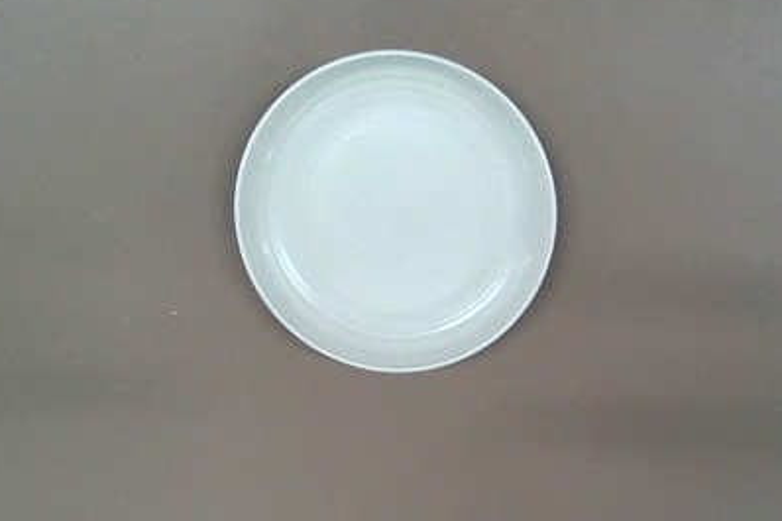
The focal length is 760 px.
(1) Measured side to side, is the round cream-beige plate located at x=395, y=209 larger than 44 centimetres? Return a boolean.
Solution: false
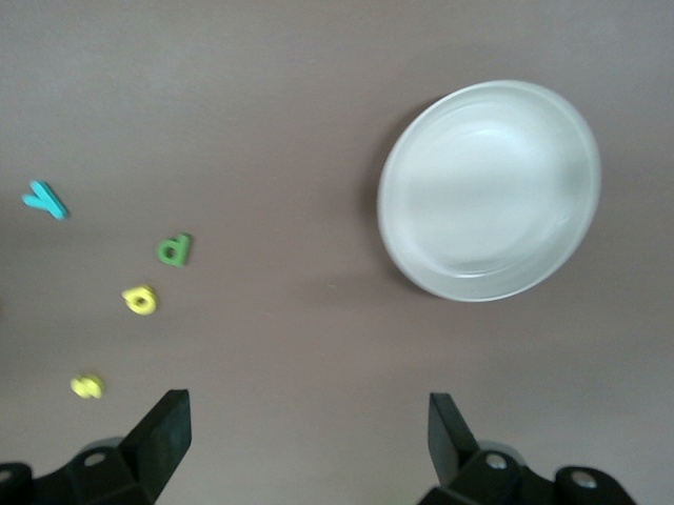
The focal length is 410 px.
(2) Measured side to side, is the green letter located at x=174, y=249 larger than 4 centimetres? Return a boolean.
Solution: false
